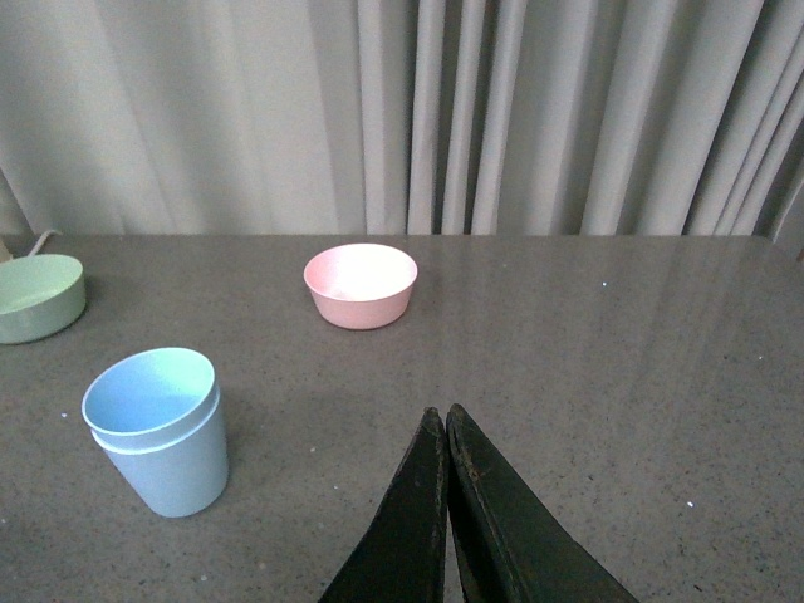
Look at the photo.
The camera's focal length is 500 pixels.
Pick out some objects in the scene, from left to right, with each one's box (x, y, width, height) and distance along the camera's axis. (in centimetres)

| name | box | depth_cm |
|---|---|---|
| light green bowl | [0, 254, 85, 90] | 56.2 |
| gray curtain | [0, 0, 804, 246] | 63.5 |
| light blue cup | [82, 348, 147, 170] | 35.4 |
| pink bowl | [304, 244, 113, 85] | 58.5 |

